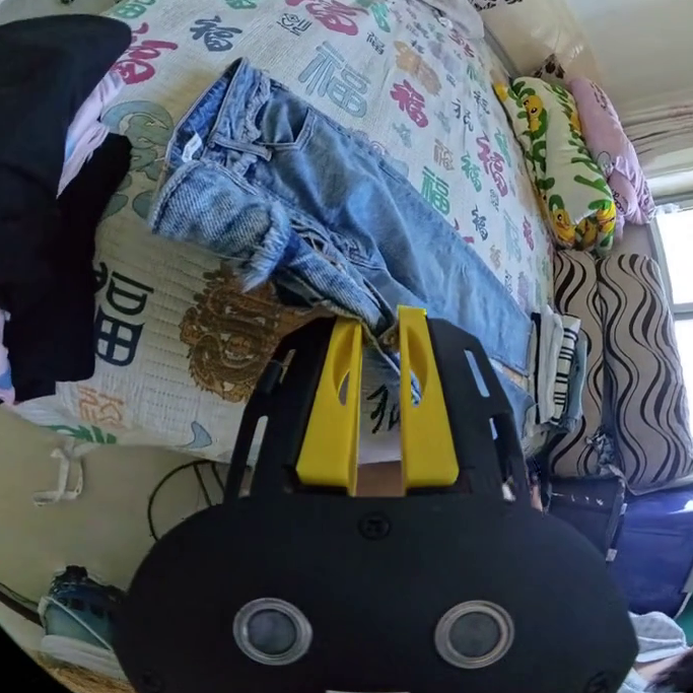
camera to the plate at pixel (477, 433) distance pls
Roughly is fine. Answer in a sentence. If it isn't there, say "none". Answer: none
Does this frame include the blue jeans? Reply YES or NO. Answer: YES
